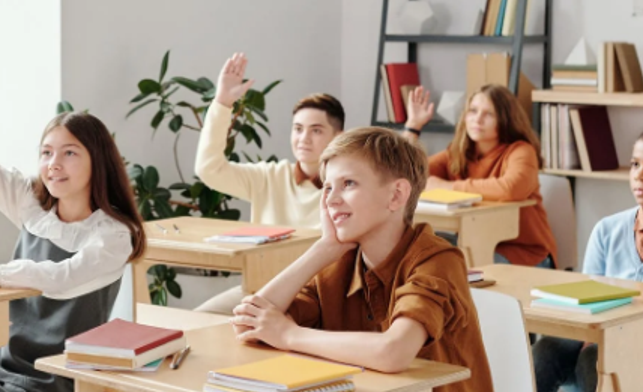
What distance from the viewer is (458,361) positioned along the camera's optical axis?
2.18 m

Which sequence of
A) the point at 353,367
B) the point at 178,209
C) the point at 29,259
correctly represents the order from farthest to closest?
the point at 178,209 > the point at 29,259 > the point at 353,367

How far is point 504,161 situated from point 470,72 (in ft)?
3.28

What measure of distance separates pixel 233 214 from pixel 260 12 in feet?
3.40

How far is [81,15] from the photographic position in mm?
4837

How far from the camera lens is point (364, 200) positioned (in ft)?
7.23

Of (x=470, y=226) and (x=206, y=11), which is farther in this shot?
(x=206, y=11)

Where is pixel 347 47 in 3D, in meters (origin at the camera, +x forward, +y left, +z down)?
(6.14, -0.12, -0.70)

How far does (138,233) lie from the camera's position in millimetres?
2999

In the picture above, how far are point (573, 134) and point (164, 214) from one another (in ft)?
5.52

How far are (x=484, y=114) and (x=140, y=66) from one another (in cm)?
138

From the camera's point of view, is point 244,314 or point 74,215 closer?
point 244,314

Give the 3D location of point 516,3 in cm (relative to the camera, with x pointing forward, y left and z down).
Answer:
(544, -81, -80)

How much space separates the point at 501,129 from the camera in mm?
4668

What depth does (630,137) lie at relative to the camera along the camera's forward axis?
5388 millimetres

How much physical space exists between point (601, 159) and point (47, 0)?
2.27 metres

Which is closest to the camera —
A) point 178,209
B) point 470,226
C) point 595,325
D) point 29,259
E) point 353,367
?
point 353,367

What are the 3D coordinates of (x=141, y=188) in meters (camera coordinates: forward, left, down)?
(4.86, 0.67, -0.03)

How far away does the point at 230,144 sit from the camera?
503 cm

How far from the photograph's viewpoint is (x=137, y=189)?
15.9 feet

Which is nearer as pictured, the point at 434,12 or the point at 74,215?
the point at 74,215

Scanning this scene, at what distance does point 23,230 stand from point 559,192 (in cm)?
226

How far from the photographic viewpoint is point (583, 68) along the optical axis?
207 inches
